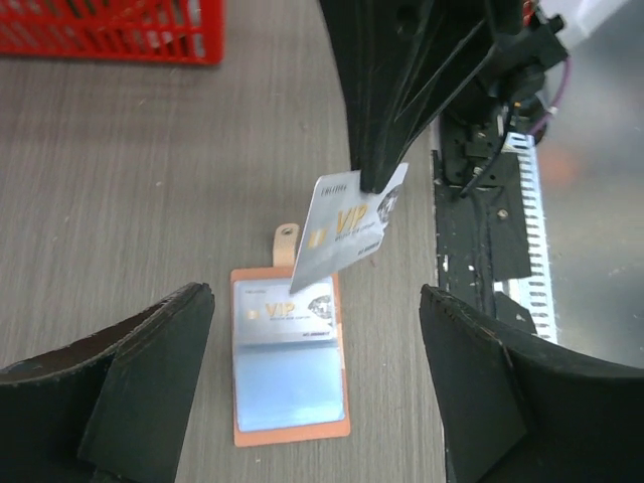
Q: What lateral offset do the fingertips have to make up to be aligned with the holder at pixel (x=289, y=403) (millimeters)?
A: left by 27 millimeters
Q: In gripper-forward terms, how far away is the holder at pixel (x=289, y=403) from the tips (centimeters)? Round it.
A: approximately 4 centimeters
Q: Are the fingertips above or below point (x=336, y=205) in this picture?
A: below
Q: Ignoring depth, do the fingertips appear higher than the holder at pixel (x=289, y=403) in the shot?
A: yes
